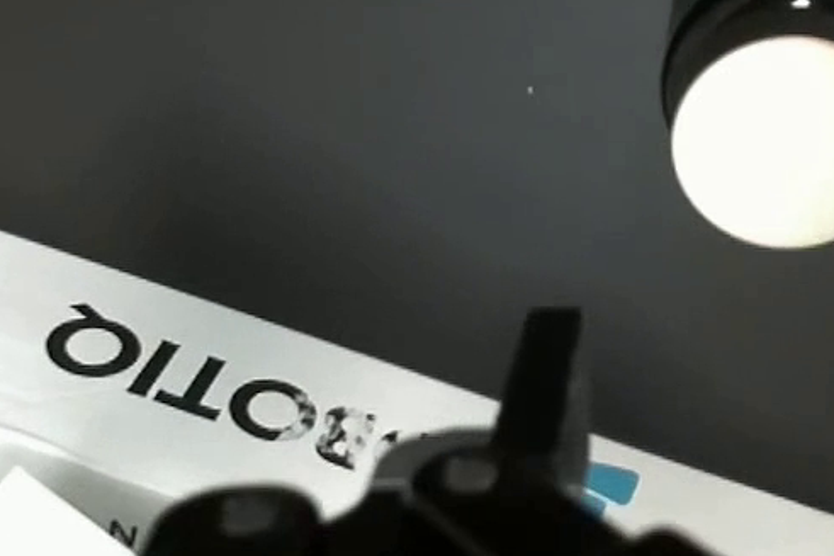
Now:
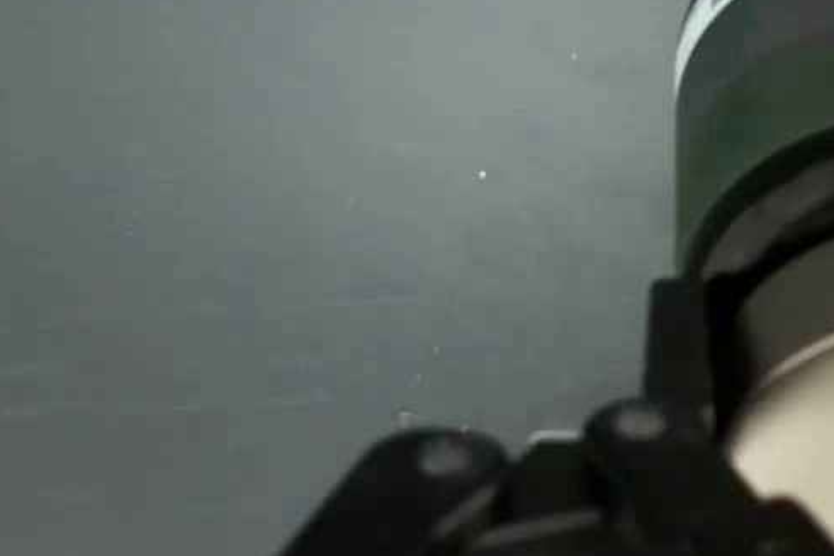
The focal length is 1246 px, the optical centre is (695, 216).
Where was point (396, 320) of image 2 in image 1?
out of view
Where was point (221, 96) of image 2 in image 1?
out of view
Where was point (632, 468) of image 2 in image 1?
on the gripper
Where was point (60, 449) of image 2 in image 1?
out of view
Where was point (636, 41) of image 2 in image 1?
out of view
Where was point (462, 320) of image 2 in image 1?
out of view
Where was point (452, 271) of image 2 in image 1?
out of view
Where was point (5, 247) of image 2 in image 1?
out of view
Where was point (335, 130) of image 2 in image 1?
out of view
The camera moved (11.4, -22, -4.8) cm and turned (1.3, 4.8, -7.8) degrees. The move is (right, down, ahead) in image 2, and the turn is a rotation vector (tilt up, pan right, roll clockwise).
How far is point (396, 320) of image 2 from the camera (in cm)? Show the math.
In image 1: out of view, so can't triangulate
Estimated depth ≈ 36.7 cm
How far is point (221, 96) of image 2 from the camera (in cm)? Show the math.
In image 1: out of view, so can't triangulate
Estimated depth ≈ 33.4 cm
